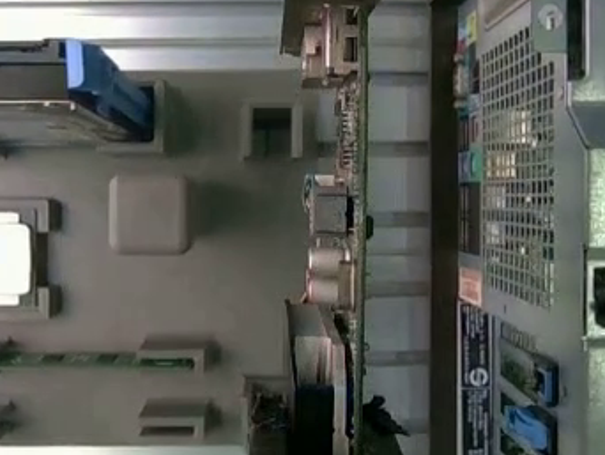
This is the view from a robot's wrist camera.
camera range to the spot at pixel x=329, y=351 - 14.0 cm
farther of the spot at pixel x=101, y=438 and the spot at pixel x=526, y=232 - the spot at pixel x=101, y=438
viewer distance to the grey holder seen at x=200, y=314 - 39.3 cm
depth reading for the spot at pixel x=117, y=20 - 38.8 cm
3D dist the grey holder seen at x=200, y=314 to the spot at pixel x=252, y=331 - 3.1 cm
the spot at pixel x=252, y=331 z-depth - 39.5 cm
